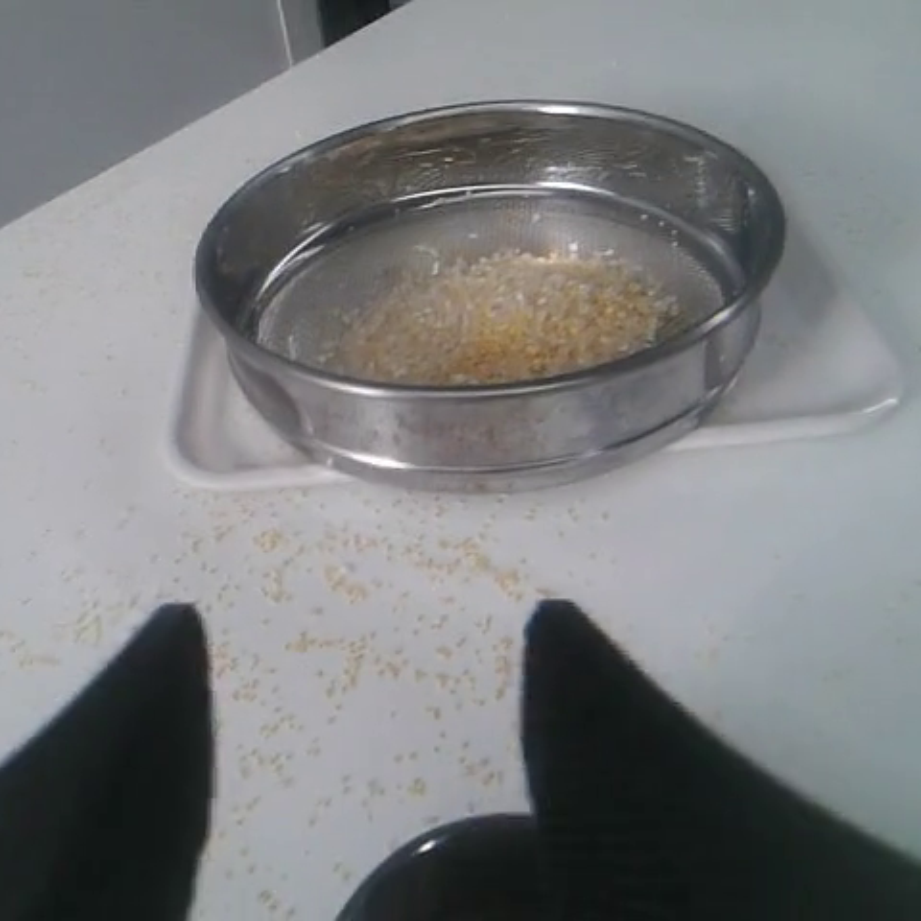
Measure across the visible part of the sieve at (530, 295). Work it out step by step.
Physical span ≈ 18.1 cm
Edges: (200, 295), (756, 295)
Span in the image = 756 − 200 = 556 px
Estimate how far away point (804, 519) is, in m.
0.293
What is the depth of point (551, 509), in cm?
30.9
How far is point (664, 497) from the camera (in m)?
0.307
